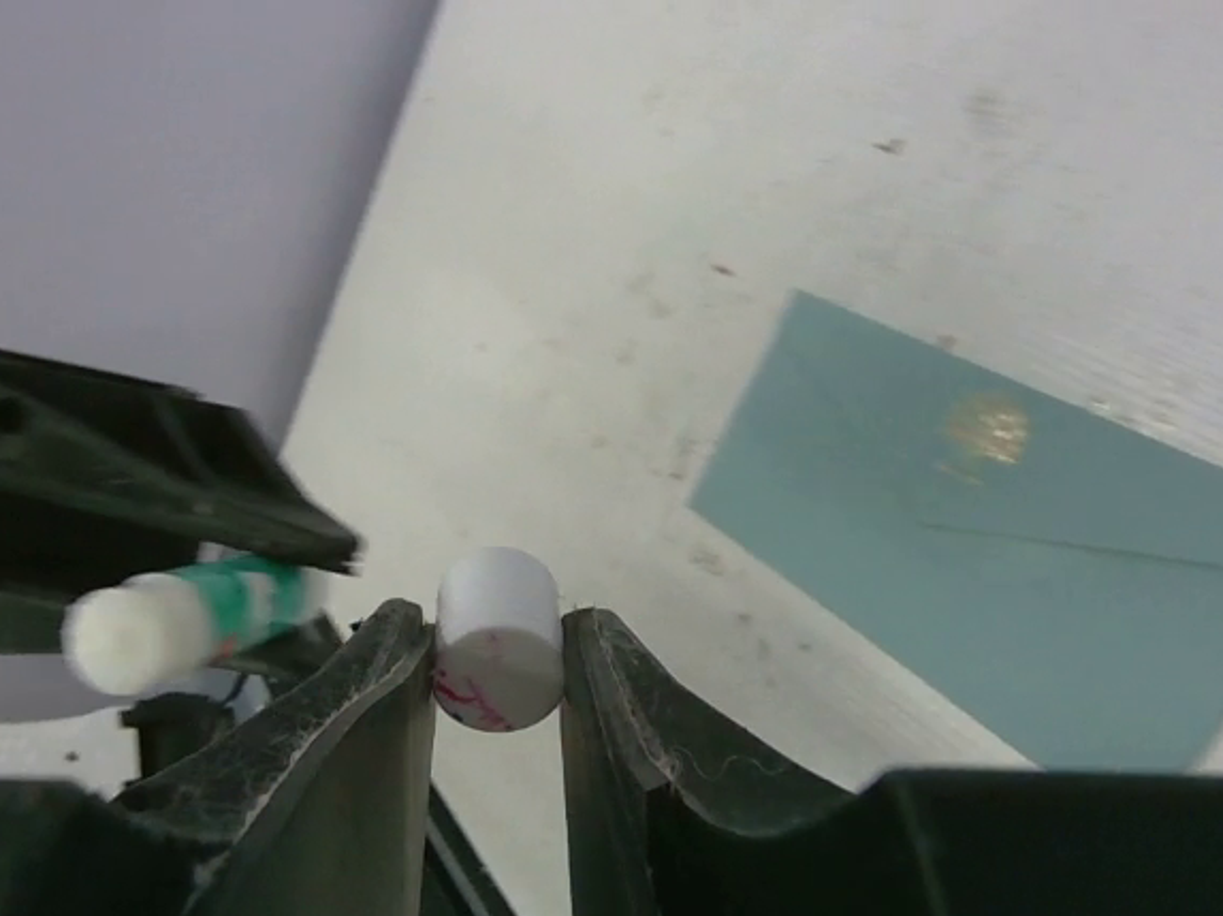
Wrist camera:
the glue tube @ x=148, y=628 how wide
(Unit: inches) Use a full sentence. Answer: From the image, the width of the glue tube @ x=148, y=628 is estimated at 0.7 inches.
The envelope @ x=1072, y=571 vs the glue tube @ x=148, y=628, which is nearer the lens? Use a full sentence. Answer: Between the envelope @ x=1072, y=571 and the glue tube @ x=148, y=628, the one closer to the camera is the glue tube.
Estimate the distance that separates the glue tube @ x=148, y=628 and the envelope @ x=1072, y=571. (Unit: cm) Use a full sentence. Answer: The Euclidean distance from the glue tube @ x=148, y=628 to the envelope @ x=1072, y=571 measures 29.2 centimetres.
